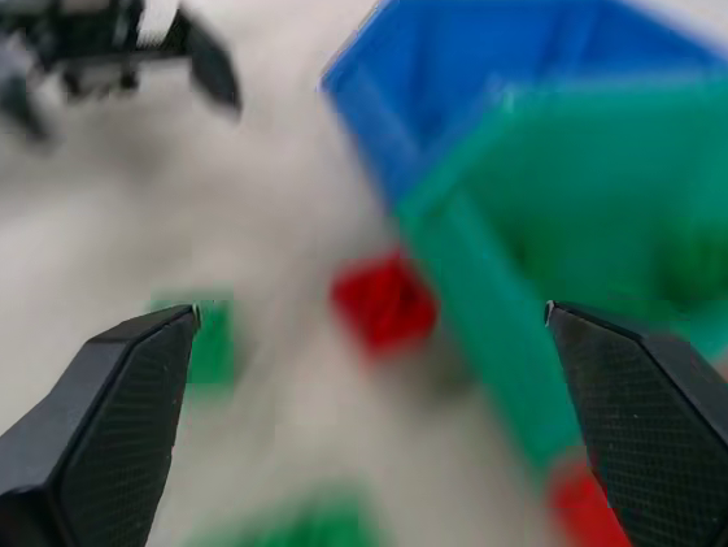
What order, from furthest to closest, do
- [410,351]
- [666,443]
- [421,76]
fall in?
[421,76] → [410,351] → [666,443]

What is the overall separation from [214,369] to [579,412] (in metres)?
0.14

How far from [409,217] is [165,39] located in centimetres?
16.2

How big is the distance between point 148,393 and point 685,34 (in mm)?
315

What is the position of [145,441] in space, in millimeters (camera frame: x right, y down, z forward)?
(-32, 24, 73)

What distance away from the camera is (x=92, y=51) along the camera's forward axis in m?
0.25

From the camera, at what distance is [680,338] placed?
7.6 cm

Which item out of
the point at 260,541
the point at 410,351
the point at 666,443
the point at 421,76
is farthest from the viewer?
the point at 421,76

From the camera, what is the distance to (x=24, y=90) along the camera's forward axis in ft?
0.69

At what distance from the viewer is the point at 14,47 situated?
0.729 feet

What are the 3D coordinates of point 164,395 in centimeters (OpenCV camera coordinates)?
(-3.2, 2.0, 8.1)

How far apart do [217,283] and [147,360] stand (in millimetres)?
174

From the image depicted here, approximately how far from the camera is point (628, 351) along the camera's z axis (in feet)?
0.25

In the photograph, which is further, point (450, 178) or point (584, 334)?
point (450, 178)

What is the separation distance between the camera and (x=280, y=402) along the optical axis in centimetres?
20.4

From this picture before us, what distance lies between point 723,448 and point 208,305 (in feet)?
0.61

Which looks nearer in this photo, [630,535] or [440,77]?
[630,535]

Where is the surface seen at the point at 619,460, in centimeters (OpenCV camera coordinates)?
(3.8, 2.8, 7.7)

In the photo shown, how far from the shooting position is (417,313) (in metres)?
0.21

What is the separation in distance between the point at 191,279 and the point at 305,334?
65mm

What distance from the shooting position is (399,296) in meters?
0.22

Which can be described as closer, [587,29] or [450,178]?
[450,178]

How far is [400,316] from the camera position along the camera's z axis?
211mm
